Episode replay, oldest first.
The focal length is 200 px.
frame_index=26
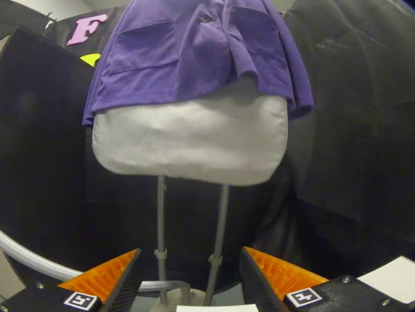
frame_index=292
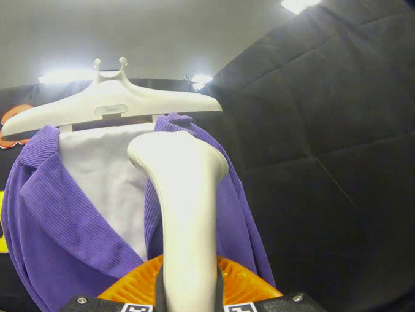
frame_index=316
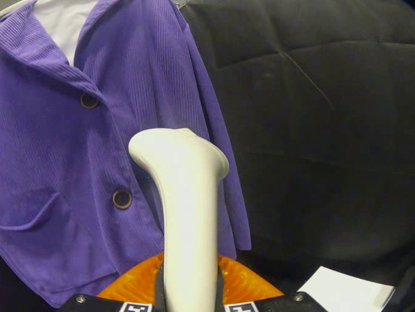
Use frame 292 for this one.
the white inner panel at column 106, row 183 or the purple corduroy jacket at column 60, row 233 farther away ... the white inner panel
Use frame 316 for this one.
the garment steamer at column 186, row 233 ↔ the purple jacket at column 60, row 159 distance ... 6 inches
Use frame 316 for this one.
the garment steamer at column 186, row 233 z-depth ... 4 inches
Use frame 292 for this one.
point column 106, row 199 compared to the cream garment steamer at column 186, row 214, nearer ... the cream garment steamer at column 186, row 214
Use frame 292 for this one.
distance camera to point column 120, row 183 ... 10 inches
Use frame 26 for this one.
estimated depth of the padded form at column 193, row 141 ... 11 inches
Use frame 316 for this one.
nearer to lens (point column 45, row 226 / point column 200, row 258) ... point column 200, row 258
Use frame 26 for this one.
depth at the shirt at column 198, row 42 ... 12 inches
